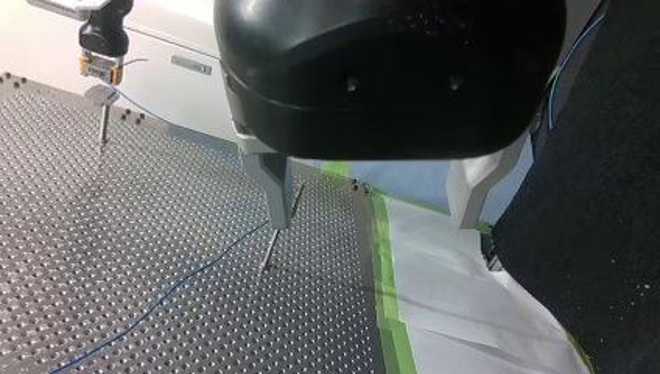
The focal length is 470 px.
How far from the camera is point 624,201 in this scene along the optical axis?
0.863 m

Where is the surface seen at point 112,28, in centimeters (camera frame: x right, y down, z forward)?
(-34.7, -27.0, 74.1)

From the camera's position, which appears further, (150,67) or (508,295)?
(150,67)

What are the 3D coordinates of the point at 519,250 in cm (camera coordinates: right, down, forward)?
(41.8, 11.0, 108.0)

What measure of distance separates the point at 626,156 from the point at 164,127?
0.925 metres

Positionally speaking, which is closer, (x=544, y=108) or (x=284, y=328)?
(x=284, y=328)

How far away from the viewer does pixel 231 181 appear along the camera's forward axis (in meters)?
0.950

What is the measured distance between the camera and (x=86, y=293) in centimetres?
60.9

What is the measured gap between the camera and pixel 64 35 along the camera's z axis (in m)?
1.370

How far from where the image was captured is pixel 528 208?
1.093 meters

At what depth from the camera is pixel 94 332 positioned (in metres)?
0.566

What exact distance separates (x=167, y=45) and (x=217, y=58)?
0.146 metres

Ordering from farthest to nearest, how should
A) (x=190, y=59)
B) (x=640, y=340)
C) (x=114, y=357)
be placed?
(x=190, y=59), (x=640, y=340), (x=114, y=357)

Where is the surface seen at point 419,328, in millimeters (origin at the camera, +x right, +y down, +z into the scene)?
(140, 210, 787)

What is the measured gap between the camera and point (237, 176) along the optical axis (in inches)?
38.13

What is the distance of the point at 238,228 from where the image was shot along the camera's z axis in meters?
0.832

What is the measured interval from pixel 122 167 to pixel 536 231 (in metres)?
0.861

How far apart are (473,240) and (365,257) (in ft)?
1.248

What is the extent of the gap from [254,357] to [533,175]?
2.649 ft

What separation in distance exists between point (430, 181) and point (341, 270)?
0.589 metres

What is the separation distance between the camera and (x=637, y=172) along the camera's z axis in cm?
84.6

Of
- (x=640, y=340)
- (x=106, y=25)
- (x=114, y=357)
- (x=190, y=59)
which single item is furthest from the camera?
(x=190, y=59)

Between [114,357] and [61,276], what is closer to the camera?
[114,357]
